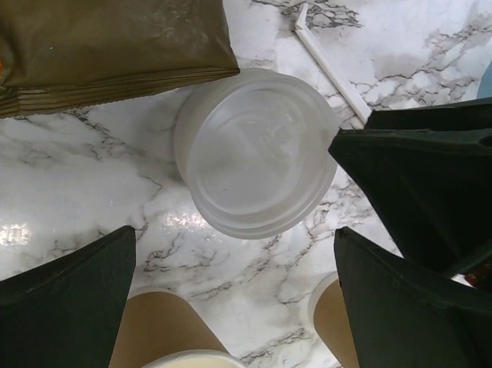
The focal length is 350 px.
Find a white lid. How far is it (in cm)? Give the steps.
Location: (256, 130)
Edge pixels: (185, 181), (335, 122)
Size in the image = sqrt((335 - 185)**2 + (181 - 122)**2) = 161 px
Real size ~ 9.2 cm
Distance from the camera = focal length * real size / size in the image = 350 * 9.2 / 161 = 20.0 cm
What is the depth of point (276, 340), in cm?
30.2
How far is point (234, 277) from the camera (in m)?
0.27
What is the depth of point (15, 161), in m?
0.19
